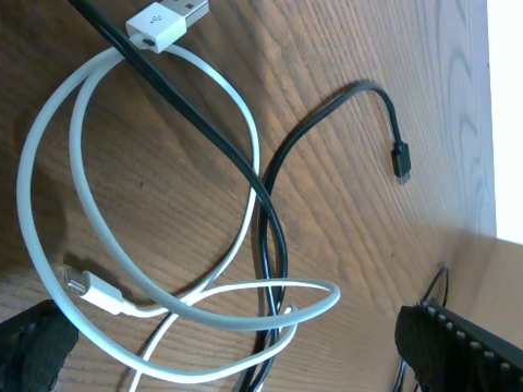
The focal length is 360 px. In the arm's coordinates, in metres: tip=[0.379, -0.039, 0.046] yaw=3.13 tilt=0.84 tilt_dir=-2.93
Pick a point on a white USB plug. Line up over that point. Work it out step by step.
White USB plug: at (161, 22)
Where the gripper would land: (127, 256)
Gap right in the picture ≈ 0.010 m
Gap up in the picture ≈ 0.079 m
Picture right, in the arm's axes = (cos(yaw), sin(yaw)) = (cos(3.13), sin(3.13)) = (-1.000, 0.012)
Picture up, in the arm's axes = (-sin(yaw), cos(yaw)) = (-0.012, -1.000)
Move = gap right × picture right + gap up × picture up = 0.010 × (-1.000, 0.012) + 0.079 × (-0.012, -1.000) = (-0.011, -0.079) m
Goal = tip + move = (0.379, -0.039) + (-0.011, -0.079) = (0.368, -0.118) m
Length of the move = √((-0.011)² + (-0.079)²) = 0.080 m
Lined up before the move (within 0.02 m)? 0.080 ≥ 0.02, so no
